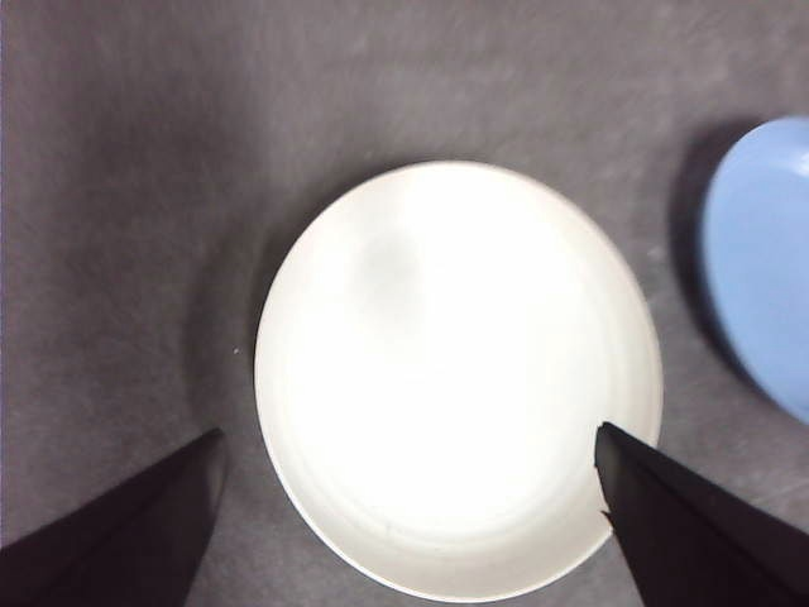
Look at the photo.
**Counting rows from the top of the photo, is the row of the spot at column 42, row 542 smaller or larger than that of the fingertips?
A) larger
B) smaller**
A

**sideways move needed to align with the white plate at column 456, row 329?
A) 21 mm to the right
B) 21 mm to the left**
A

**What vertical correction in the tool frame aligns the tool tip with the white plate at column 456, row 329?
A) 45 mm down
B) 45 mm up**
A

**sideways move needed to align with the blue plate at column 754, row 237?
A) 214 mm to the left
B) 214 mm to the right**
B

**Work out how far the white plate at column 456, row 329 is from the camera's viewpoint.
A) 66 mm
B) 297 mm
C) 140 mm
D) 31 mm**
B

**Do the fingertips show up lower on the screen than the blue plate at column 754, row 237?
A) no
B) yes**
B

